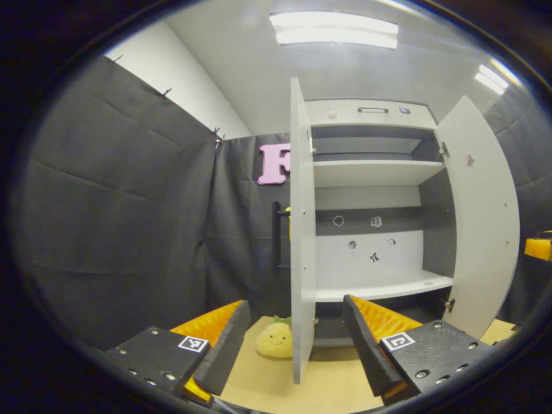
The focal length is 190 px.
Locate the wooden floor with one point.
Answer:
[330,385]

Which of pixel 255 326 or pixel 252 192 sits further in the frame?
pixel 252 192

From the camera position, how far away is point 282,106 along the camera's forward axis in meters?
2.48

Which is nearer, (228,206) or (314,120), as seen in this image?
(314,120)

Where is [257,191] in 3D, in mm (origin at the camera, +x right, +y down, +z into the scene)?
(-124, -114, 1203)

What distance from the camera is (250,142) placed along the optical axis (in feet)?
4.38

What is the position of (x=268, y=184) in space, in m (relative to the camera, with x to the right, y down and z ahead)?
(-0.052, -0.170, 1.201)

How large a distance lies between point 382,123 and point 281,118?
8.796 ft

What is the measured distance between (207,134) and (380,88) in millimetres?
2261

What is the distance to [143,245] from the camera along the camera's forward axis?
0.71 metres

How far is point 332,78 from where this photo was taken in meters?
1.74

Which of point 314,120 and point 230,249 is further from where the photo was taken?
point 230,249

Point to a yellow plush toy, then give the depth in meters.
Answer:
[275,339], 0.531 meters

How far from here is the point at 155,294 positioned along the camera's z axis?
0.69 meters

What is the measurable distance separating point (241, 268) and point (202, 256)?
27.1 cm

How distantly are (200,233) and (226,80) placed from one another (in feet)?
7.47

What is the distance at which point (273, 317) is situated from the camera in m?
1.03

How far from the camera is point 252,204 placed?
1187mm

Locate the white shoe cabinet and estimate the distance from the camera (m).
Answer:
(372,172), 0.589 m

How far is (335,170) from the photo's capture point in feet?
1.91
